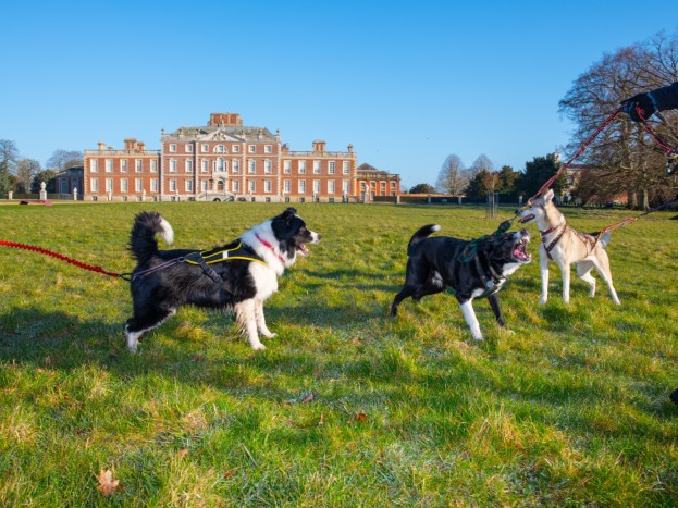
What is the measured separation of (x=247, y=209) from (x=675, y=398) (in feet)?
118

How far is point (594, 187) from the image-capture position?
32107 mm

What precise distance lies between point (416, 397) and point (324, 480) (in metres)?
1.22

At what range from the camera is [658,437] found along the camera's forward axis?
287 cm

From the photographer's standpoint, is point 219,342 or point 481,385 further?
point 219,342

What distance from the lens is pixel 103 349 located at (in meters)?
4.55

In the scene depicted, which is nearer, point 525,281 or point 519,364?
point 519,364

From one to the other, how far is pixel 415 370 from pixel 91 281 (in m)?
6.47

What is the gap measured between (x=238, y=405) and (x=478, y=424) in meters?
1.53

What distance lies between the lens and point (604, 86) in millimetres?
29697

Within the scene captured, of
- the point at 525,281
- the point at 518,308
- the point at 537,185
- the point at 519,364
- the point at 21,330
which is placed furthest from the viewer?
the point at 537,185

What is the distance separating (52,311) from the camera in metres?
6.03

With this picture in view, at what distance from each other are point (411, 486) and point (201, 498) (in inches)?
39.7

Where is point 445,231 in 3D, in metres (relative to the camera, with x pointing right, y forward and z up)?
(4.16, 18.21, 0.89)

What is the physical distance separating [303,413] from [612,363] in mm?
3109

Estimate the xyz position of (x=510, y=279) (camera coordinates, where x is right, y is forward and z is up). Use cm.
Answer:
(320, 868, -47)

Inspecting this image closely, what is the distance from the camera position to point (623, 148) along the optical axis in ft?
96.6

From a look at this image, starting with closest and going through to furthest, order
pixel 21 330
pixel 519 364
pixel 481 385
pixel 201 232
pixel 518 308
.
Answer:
pixel 481 385, pixel 519 364, pixel 21 330, pixel 518 308, pixel 201 232

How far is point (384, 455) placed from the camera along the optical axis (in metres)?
2.56

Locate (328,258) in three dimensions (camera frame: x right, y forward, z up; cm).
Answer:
(-26, 1105, -10)

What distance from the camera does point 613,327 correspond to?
5.69 meters

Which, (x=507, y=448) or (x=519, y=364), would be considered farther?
(x=519, y=364)

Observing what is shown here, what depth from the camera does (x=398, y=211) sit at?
40595mm
